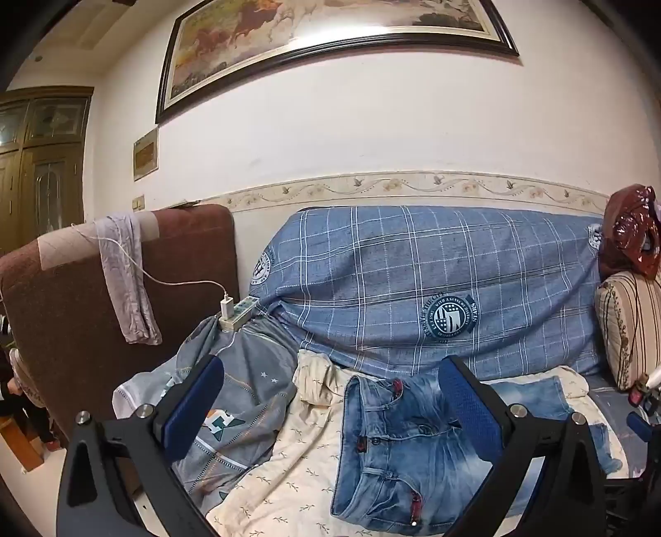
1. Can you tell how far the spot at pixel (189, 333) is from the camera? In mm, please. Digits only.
826
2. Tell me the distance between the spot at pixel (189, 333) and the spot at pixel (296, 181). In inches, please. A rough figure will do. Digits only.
29
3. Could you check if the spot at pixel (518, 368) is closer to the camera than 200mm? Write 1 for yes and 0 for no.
0
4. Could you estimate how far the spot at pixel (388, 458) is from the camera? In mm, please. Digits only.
352
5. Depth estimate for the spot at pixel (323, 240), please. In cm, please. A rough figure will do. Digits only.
73
